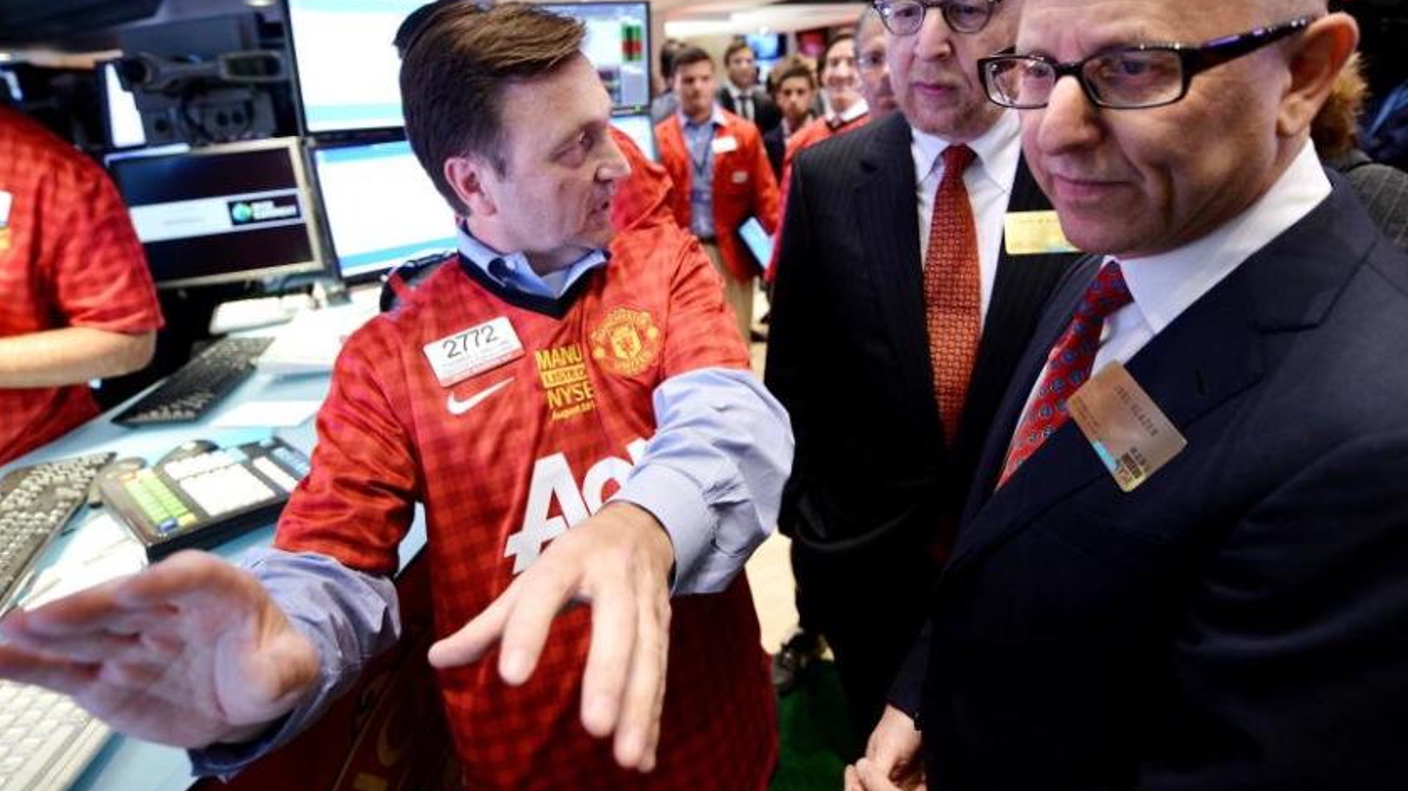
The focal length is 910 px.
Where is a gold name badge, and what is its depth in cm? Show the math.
Position in the image: (1124, 425)
Edges: (1091, 378), (1155, 472)
Size in the image = √((1155 - 1091)² + (472 - 378)²) = 114 px
Actual size ≈ 7.3 cm
Depth = focal length · actual size / size in the image = 910 · 7.3 / 114 = 58.3 cm
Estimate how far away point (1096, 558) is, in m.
0.585
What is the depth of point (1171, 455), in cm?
55.7
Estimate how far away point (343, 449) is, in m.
0.690
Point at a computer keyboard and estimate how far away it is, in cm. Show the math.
Position in the image: (197, 383)
Edges: (116, 424), (269, 338)
Size in the image = √((269 - 116)² + (424 - 338)²) = 176 px
Actual size ≈ 24.3 cm
Depth = focal length · actual size / size in the image = 910 · 24.3 / 176 = 125.6 cm
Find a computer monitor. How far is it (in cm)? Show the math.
Position in the image: (220, 212)
Edges: (121, 193), (315, 225)
Size in the image = √((315 - 121)² + (225 - 193)²) = 197 px
Actual size ≈ 32.6 cm
Depth = focal length · actual size / size in the image = 910 · 32.6 / 197 = 150.6 cm
